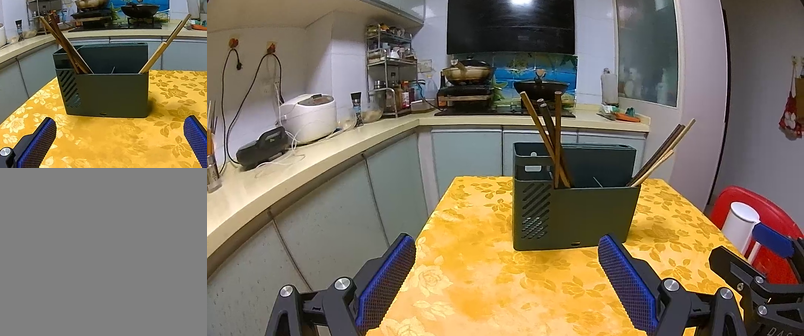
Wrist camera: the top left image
From the lens, the surface at (49, 41) is about 1.126 meters away.
The camera is separated from the surface at (73, 41) by 1.187 meters.
Of the surface at (133, 103) and the surface at (67, 23), the lower depth value goes to the surface at (133, 103).
Between the surface at (62, 72) and the surface at (31, 0), the more distant from the lens is the surface at (31, 0).
